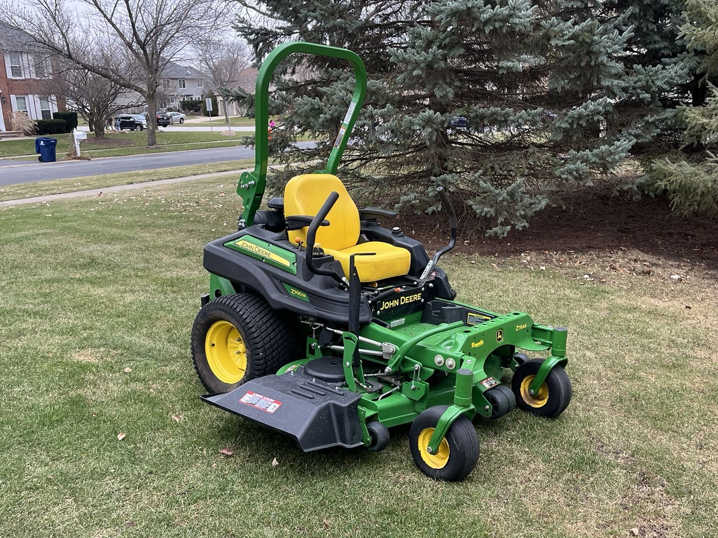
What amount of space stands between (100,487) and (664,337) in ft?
14.4

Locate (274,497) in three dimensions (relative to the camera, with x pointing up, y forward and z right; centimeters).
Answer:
(-110, 334, -41)

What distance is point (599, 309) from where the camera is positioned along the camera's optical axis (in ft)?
20.6

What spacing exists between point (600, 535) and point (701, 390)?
2016 millimetres

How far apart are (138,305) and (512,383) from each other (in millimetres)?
3658

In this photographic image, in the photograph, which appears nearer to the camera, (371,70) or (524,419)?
(524,419)

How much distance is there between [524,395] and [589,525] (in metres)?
1.17

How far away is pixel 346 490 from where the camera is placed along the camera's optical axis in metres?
3.39

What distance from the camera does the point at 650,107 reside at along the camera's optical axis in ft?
27.0

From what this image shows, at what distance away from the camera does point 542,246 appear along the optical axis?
8.78 metres

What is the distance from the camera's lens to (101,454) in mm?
3761

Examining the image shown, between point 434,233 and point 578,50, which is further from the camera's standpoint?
point 434,233

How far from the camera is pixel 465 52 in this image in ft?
26.3

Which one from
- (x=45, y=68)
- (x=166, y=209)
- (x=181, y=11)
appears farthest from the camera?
(x=45, y=68)

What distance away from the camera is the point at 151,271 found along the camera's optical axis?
766cm

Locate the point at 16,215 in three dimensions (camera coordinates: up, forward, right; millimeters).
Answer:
(859, 11384, -5491)

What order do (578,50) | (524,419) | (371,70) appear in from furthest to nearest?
(371,70) → (578,50) → (524,419)

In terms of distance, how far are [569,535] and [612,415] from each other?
1350 millimetres

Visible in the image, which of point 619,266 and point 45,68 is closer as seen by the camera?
point 619,266

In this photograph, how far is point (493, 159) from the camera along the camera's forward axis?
8329 millimetres

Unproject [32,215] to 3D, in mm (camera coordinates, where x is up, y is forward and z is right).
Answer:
(871, 11417, -5249)

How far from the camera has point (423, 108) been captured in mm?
8428

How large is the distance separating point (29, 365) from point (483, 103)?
5.87 m
